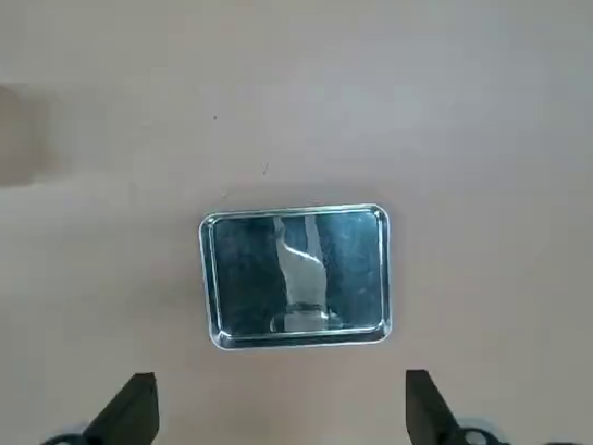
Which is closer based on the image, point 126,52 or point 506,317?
point 126,52

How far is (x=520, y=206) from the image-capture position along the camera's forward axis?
0.586 m

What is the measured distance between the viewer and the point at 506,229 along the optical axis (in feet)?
1.941

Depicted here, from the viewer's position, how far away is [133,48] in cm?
57.2

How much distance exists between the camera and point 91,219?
2.004 ft

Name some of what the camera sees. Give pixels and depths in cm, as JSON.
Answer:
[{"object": "tray", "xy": [295, 280], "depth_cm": 61.2}]

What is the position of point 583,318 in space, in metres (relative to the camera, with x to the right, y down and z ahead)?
(0.427, 0.142, 0.608)

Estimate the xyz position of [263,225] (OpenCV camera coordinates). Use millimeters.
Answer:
(-46, 5, 600)

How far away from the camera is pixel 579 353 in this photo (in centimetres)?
61.7

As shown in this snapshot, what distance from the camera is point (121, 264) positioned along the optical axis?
2.035 feet

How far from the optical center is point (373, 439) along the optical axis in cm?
65.1

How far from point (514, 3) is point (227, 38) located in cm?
38.0

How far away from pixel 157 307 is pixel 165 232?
11.5 centimetres

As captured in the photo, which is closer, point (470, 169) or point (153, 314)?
point (470, 169)

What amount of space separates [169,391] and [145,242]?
0.773 feet

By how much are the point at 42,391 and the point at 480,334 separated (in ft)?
2.213

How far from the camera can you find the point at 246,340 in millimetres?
628

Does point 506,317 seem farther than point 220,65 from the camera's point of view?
Yes
